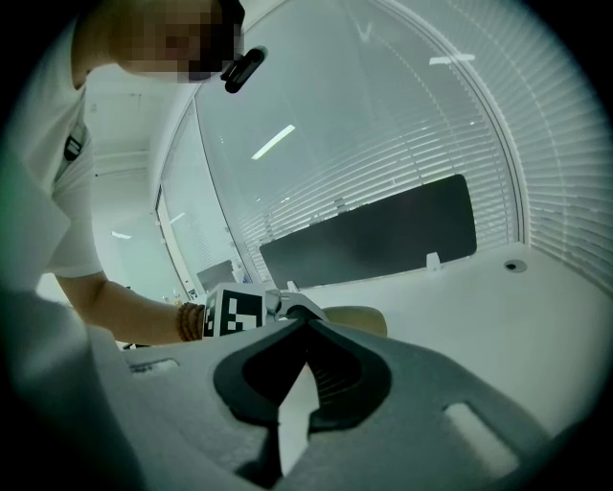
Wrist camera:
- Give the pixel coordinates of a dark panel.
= (374, 241)
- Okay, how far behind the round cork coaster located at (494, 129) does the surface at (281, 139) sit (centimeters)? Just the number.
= Not found.
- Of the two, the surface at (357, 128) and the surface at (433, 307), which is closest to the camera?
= surface at (433, 307)
